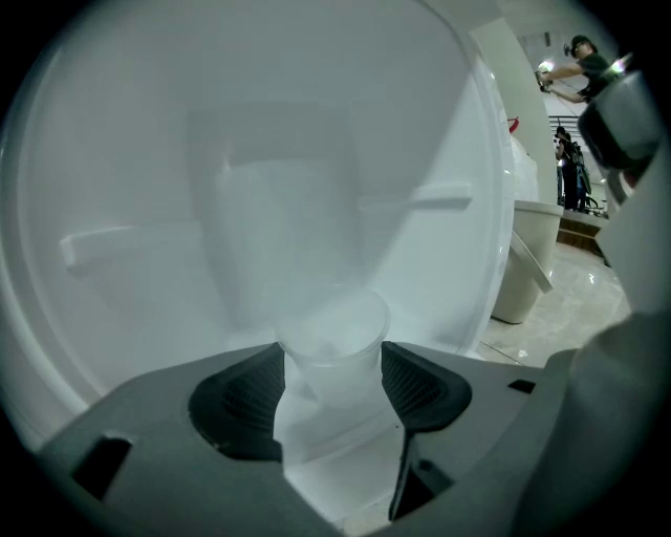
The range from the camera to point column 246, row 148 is 132 millimeters.
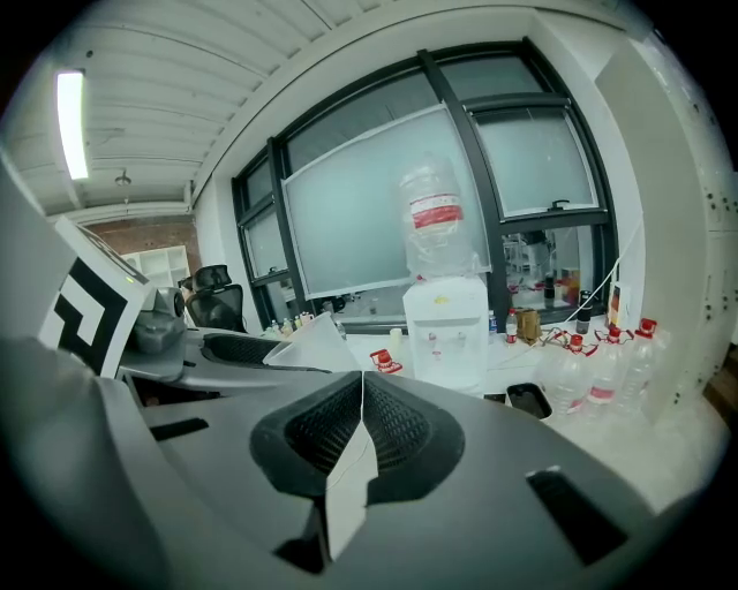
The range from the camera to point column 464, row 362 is 629 millimeters.
